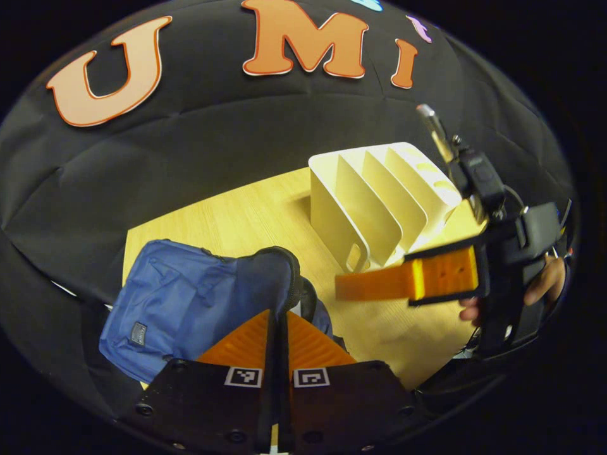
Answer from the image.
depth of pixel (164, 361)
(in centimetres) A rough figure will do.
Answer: 19 centimetres.
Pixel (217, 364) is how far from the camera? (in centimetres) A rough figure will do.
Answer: 6 centimetres.
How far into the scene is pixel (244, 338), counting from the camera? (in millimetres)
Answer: 95 millimetres.
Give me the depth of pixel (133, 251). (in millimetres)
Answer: 446 millimetres.
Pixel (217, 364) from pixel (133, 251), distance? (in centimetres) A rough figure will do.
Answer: 61 centimetres.
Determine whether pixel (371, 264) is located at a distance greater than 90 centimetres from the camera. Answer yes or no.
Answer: No.
